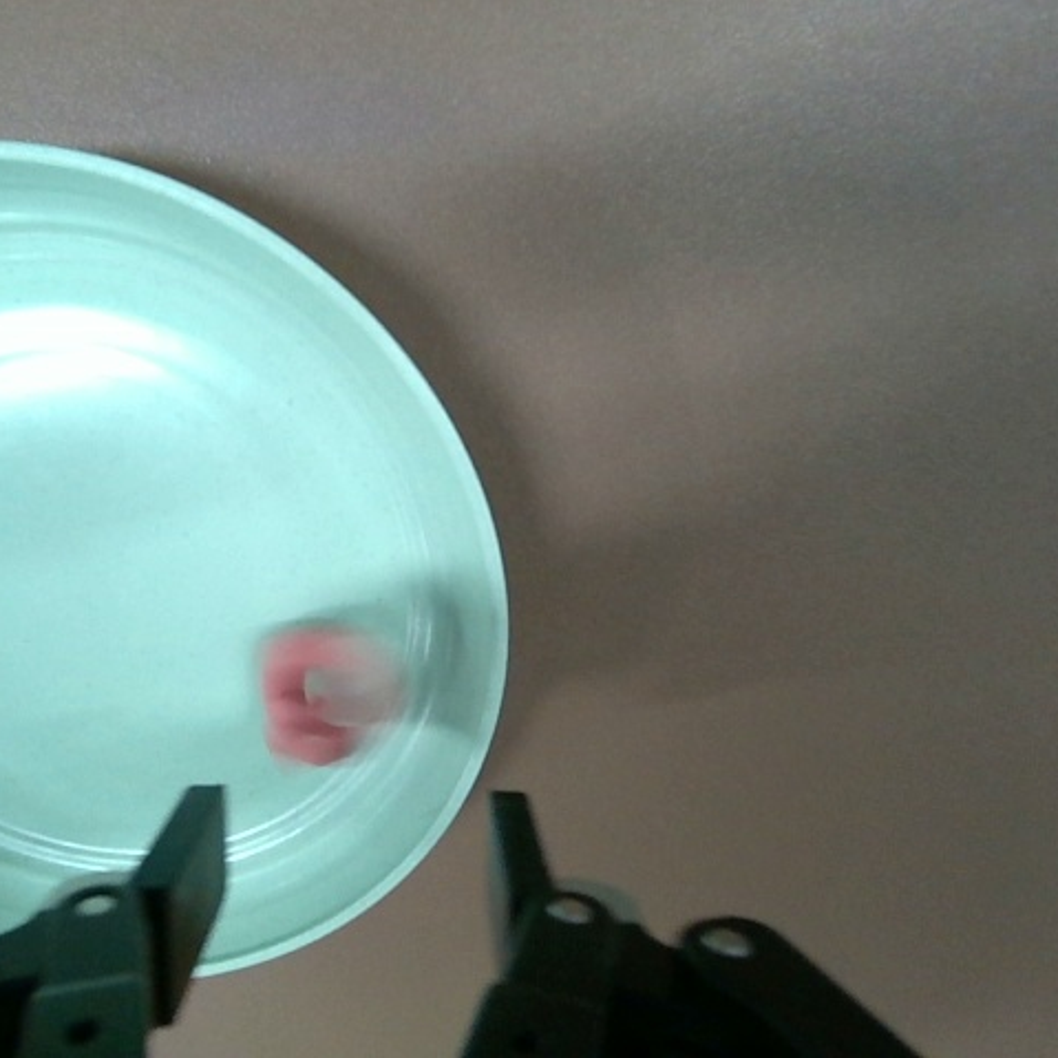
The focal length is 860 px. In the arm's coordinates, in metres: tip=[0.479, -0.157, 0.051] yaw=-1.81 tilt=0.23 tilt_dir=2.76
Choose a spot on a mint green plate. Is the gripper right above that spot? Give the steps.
Mint green plate: at (45, 434)
Where the gripper would land: (373, 721)
Error right in the picture ≈ -0.073 m
Error up in the picture ≈ 0.073 m
Picture right, in the arm's axes = (cos(yaw), sin(yaw)) = (cos(-1.81), sin(-1.81)) = (-0.237, -0.972)
Picture up, in the arm's axes = (-sin(yaw), cos(yaw)) = (0.972, -0.237)
Move = error right × picture right + error up × picture up = -0.073 × (-0.237, -0.972) + 0.073 × (0.972, -0.237) = (0.088, 0.054) m
Goal = tip + move = (0.479, -0.157) + (0.088, 0.054) = (0.567, -0.103) m
Distance to move = √(0.088² + 0.054²) = 0.103 m
Lined up (within 0.02 m)? 0.103 ≥ 0.02, so no
